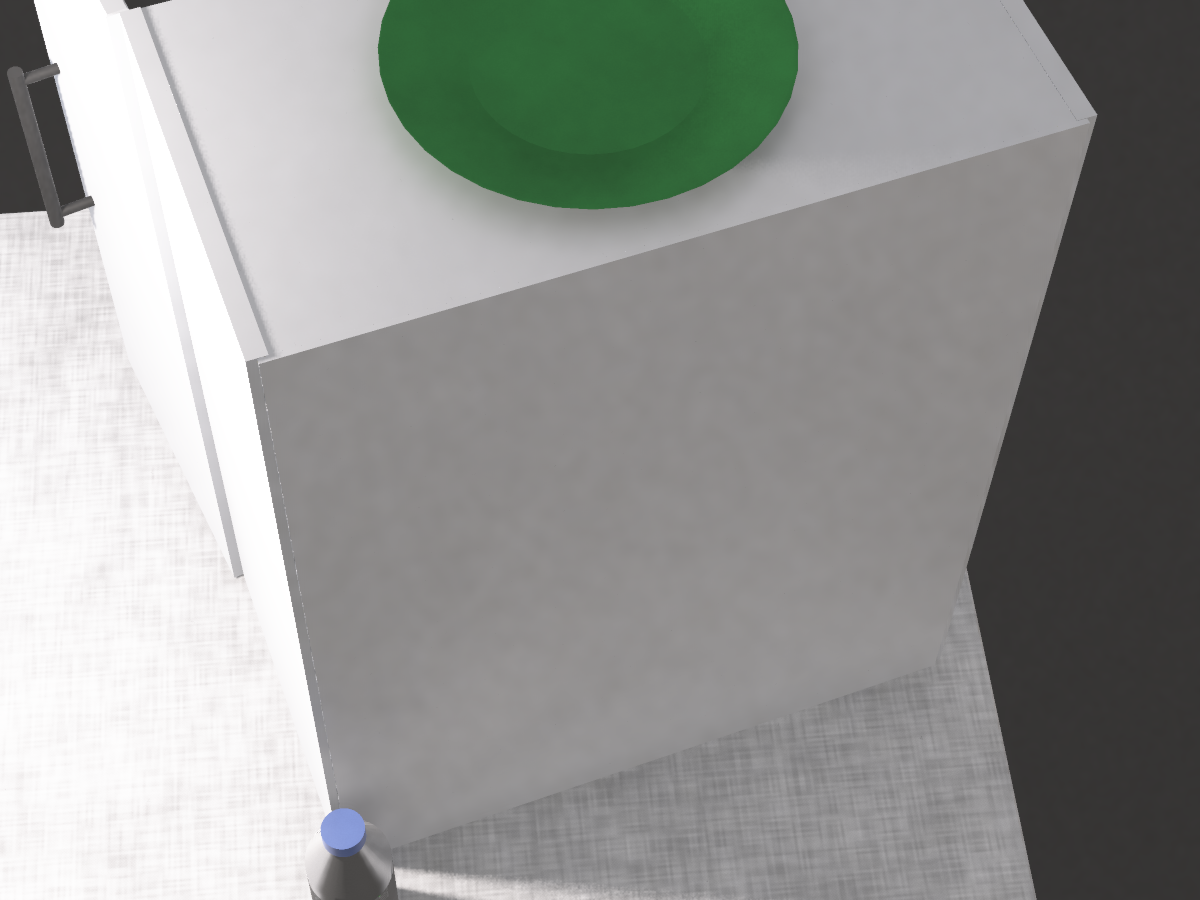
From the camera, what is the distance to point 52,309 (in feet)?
6.597

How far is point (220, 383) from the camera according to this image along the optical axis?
1442 mm

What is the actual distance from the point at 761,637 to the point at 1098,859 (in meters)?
1.140

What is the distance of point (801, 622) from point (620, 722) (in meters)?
0.152

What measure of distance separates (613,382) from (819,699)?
1.799 ft

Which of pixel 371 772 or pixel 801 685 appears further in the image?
pixel 801 685

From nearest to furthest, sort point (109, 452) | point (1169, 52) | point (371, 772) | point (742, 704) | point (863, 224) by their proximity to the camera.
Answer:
1. point (863, 224)
2. point (371, 772)
3. point (742, 704)
4. point (109, 452)
5. point (1169, 52)

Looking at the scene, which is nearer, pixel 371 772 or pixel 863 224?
pixel 863 224

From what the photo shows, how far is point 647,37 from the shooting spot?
1.325 metres

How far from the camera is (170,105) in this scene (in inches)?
51.02

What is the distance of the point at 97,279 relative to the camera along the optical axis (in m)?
2.029

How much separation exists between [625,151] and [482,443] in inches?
7.45

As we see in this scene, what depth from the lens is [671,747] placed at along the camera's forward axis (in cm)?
177.8

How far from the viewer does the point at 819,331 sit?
54.07 inches

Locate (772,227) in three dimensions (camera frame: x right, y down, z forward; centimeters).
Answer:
(9.4, -12.1, 127.0)

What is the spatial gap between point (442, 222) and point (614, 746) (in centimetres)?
60.2

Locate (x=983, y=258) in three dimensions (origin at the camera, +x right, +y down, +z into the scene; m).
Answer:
(0.225, -0.113, 1.374)

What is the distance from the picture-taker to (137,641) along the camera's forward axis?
1835 millimetres

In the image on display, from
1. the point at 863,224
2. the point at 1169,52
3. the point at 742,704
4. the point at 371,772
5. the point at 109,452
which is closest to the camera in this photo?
the point at 863,224

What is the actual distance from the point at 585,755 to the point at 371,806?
0.167 meters

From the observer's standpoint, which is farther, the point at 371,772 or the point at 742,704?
the point at 742,704

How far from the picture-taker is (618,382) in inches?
52.71

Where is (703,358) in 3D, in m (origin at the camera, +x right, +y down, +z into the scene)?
(0.060, -0.053, 1.351)
